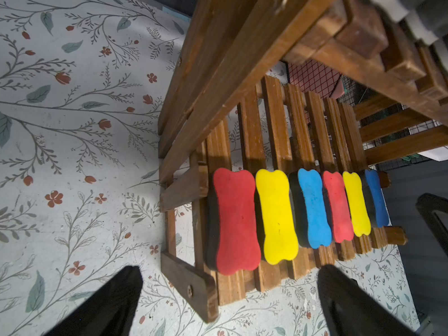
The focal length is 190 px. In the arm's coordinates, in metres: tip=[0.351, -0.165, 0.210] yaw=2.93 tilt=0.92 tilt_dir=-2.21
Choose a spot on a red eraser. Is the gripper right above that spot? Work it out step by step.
Red eraser: at (238, 249)
Spot straight below the gripper: (161, 253)
Error right in the picture ~ 0.024 m
Error up in the picture ~ 0.010 m
Picture right, in the arm's axes = (cos(yaw), sin(yaw)) = (cos(2.93), sin(2.93)) = (-0.978, 0.210)
Picture up, in the arm's axes = (-sin(yaw), cos(yaw)) = (-0.210, -0.978)
Move = error right * picture right + error up * picture up = 0.024 * (-0.978, 0.210) + 0.010 * (-0.210, -0.978) = (-0.026, -0.005) m
New position = tip + move = (0.351, -0.165) + (-0.026, -0.005) = (0.325, -0.170) m
Length of the move = sqrt((-0.026)**2 + (-0.005)**2) = 0.026 m
Lined up (within 0.02 m)? 0.026 >= 0.02, so no
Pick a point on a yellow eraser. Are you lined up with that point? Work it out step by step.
Yellow eraser: at (272, 182)
Spot straight below the gripper: (161, 253)
Error right in the picture ~ 0.059 m
Error up in the picture ~ 0.059 m
Picture right, in the arm's axes = (cos(yaw), sin(yaw)) = (cos(2.93), sin(2.93)) = (-0.978, 0.210)
Picture up, in the arm's axes = (-sin(yaw), cos(yaw)) = (-0.210, -0.978)
Move = error right * picture right + error up * picture up = 0.059 * (-0.978, 0.210) + 0.059 * (-0.210, -0.978) = (-0.070, -0.045) m
New position = tip + move = (0.351, -0.165) + (-0.070, -0.045) = (0.281, -0.210) m
Length of the move = sqrt((-0.070)**2 + (-0.045)**2) = 0.083 m
Lined up (within 0.02 m)? 0.083 >= 0.02, so no
